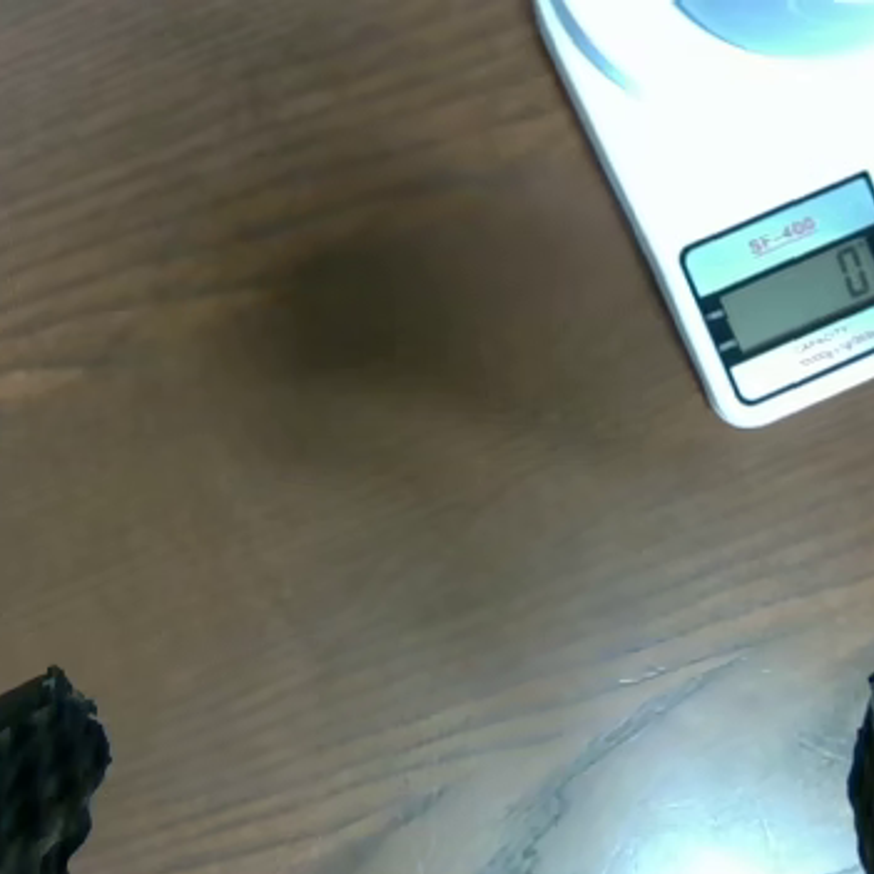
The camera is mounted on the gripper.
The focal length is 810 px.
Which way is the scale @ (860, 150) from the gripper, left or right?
Right.
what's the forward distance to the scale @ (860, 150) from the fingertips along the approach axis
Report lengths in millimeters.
205 mm.
